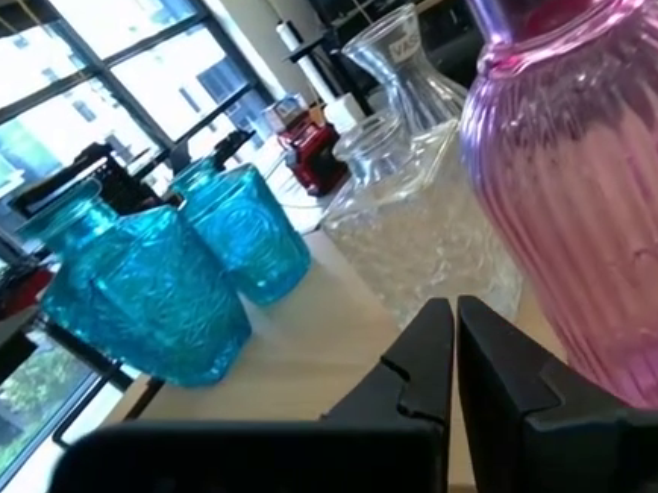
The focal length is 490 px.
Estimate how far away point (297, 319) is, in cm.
29.0
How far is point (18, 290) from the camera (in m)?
1.988
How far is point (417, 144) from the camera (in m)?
0.184
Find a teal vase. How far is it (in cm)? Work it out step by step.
Position in the image: (141, 298)
Edge pixels: (35, 216), (242, 345)
Span in pixels = √((242 − 35)² + (345 − 216)²) = 244 px
True span ≈ 12.7 cm
Depth = focal length × true span ÷ span in pixels = 490 × 12.7 ÷ 244 = 25.5 cm
